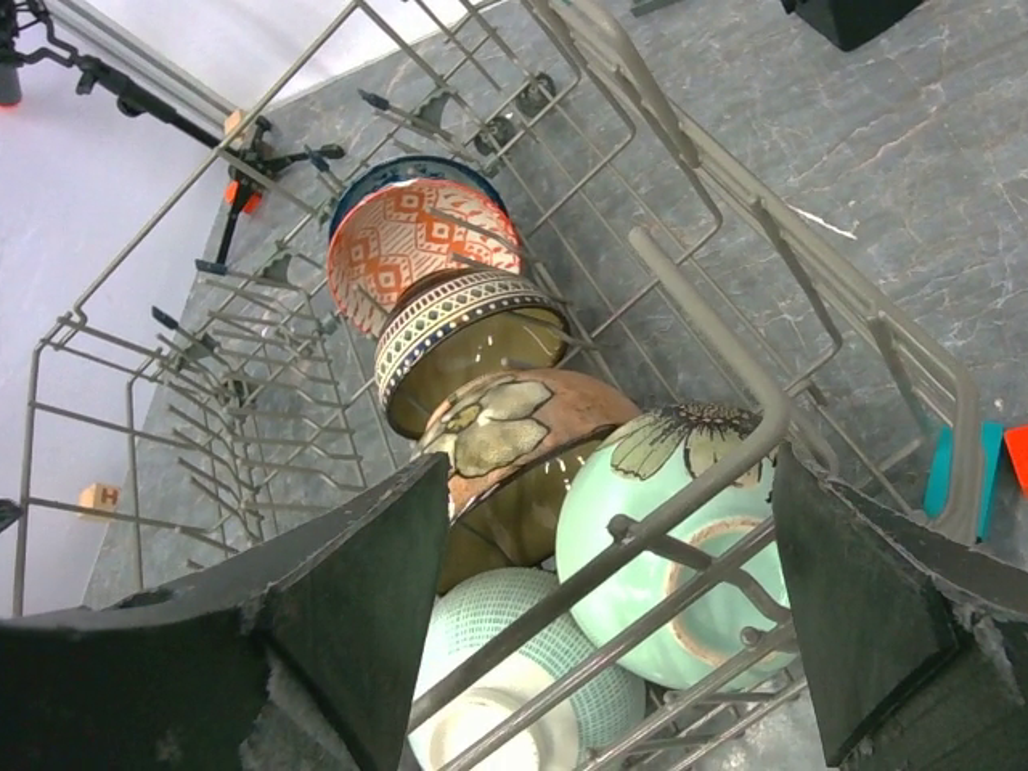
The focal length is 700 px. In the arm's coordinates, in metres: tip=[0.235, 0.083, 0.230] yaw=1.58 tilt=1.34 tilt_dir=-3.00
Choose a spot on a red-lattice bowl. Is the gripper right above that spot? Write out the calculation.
Red-lattice bowl: pixel (413, 241)
Going straight down, the gripper lands at: (858, 590)
Gap right in the image ≈ -0.204 m
Gap up in the image ≈ 0.202 m
Image right, in the arm's axes = (cos(yaw), sin(yaw)) = (cos(1.58), sin(1.58)) = (-0.009, 1.000)
Image up, in the arm's axes = (-sin(yaw), cos(yaw)) = (-1.000, -0.009)
Move = gap right · image right + gap up · image up = -0.204 · (-0.009, 1.000) + 0.202 · (-1.000, -0.009) = (-0.200, -0.206) m
Goal = tip + move = (0.235, 0.083) + (-0.200, -0.206) = (0.035, -0.123) m
Distance to move = √((-0.200)² + (-0.206)²) = 0.287 m
Lined up (within 0.02 m)? 0.287 ≥ 0.02, so no
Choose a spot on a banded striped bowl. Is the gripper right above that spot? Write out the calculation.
Banded striped bowl: pixel (463, 322)
Going straight down, the gripper lands at: (858, 590)
Gap right in the image ≈ -0.140 m
Gap up in the image ≈ 0.120 m
Image right, in the arm's axes = (cos(yaw), sin(yaw)) = (cos(1.58), sin(1.58)) = (-0.009, 1.000)
Image up, in the arm's axes = (-sin(yaw), cos(yaw)) = (-1.000, -0.009)
Move = gap right · image right + gap up · image up = -0.140 · (-0.009, 1.000) + 0.120 · (-1.000, -0.009) = (-0.119, -0.141) m
Goal = tip + move = (0.235, 0.083) + (-0.119, -0.141) = (0.116, -0.058) m
Distance to move = √((-0.119)² + (-0.141)²) = 0.185 m
Lined up (within 0.02 m)? 0.185 ≥ 0.02, so no
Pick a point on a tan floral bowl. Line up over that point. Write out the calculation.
Tan floral bowl: pixel (527, 442)
Going straight down, the gripper lands at: (858, 590)
Gap right in the image ≈ -0.089 m
Gap up in the image ≈ 0.046 m
Image right, in the arm's axes = (cos(yaw), sin(yaw)) = (cos(1.58), sin(1.58)) = (-0.009, 1.000)
Image up, in the arm's axes = (-sin(yaw), cos(yaw)) = (-1.000, -0.009)
Move = gap right · image right + gap up · image up = -0.089 · (-0.009, 1.000) + 0.046 · (-1.000, -0.009) = (-0.045, -0.089) m
Goal = tip + move = (0.235, 0.083) + (-0.045, -0.089) = (0.190, -0.006) m
Distance to move = √((-0.045)² + (-0.089)²) = 0.100 m
Lined up before the move (within 0.02 m)? 0.100 ≥ 0.02, so no
